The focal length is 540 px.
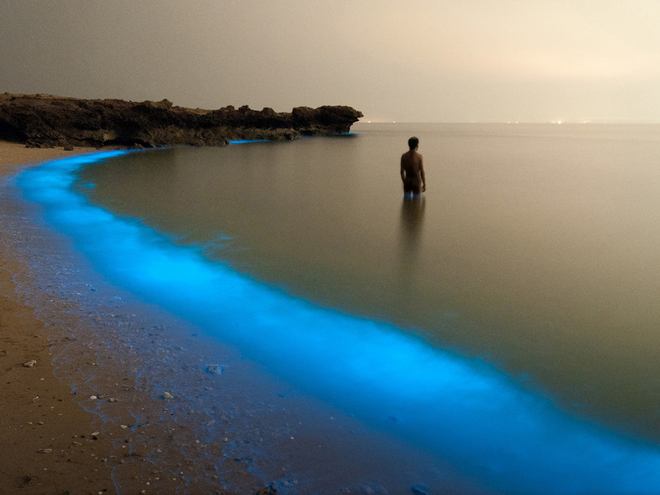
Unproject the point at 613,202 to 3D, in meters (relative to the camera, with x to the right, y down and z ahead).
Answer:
(7.06, -1.11, 13.42)

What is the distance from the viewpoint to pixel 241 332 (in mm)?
4967

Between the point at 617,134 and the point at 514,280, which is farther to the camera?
the point at 617,134

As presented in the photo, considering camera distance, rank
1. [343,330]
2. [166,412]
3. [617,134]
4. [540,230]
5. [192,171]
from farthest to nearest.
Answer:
[617,134] → [192,171] → [540,230] → [343,330] → [166,412]

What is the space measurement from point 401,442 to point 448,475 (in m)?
0.38

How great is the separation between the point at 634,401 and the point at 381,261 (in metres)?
3.89

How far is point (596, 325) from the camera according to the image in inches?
200

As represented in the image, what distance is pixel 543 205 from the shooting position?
12.6 m

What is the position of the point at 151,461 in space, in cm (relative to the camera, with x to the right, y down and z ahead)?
(-94, 113, 281)

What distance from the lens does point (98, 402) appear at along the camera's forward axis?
335 centimetres

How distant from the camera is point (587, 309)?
5478 millimetres

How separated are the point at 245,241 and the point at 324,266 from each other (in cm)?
199

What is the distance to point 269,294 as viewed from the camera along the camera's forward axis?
19.8 ft

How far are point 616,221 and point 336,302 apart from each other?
25.3 ft

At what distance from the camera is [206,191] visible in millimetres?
14316

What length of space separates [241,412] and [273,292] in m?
2.75

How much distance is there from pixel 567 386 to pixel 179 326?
3.30 m

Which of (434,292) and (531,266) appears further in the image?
(531,266)

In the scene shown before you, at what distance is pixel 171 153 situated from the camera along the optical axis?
2794 cm

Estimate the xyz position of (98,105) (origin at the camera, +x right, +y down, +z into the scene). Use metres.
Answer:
(-13.70, -8.44, 31.76)

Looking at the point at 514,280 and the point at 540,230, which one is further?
the point at 540,230

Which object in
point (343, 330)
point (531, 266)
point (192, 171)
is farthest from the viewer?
point (192, 171)

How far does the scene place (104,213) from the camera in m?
10.8
